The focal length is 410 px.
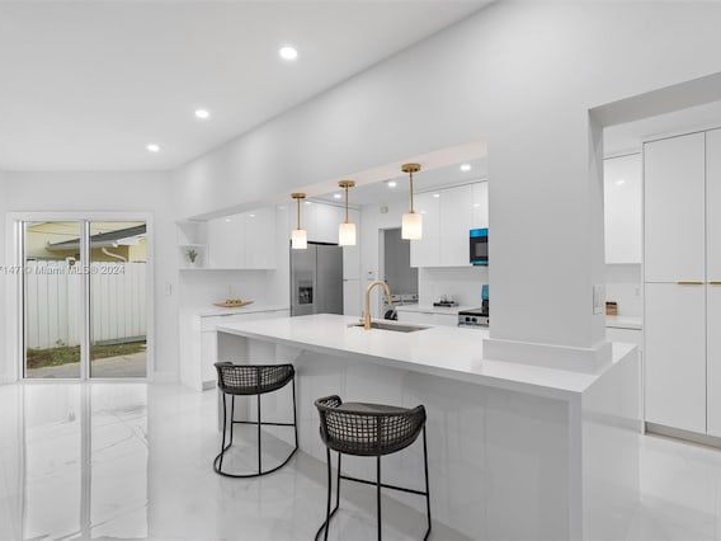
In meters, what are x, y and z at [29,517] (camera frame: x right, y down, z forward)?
(-1.87, 1.40, 2.35)

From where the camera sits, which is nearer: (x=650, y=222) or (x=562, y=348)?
(x=562, y=348)

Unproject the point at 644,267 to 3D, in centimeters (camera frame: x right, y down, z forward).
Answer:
(239, -3, 341)

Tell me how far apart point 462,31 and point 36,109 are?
11.2 ft

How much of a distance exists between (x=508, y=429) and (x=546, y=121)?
1.45m

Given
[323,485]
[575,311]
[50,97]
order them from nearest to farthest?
[575,311] → [323,485] → [50,97]

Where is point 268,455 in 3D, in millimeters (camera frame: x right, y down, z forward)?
(-687, 1382, 3080)

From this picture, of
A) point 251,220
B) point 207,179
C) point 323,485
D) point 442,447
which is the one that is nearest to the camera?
point 442,447

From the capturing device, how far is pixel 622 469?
2038 mm

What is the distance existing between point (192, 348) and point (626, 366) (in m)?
4.46

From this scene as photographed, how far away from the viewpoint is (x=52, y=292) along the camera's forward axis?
17.7 ft

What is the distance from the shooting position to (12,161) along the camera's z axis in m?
4.87

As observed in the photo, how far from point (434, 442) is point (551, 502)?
24.6 inches

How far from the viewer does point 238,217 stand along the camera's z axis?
17.9 ft

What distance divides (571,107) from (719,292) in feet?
7.75

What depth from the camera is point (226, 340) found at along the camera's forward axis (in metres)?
3.71

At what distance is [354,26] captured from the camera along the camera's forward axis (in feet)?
7.45

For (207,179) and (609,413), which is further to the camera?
(207,179)

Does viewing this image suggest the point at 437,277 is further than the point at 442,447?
Yes

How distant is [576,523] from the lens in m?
1.56

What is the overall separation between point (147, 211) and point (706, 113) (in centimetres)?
575

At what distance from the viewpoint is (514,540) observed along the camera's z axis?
6.25 ft

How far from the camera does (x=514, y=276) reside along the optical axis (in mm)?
2023
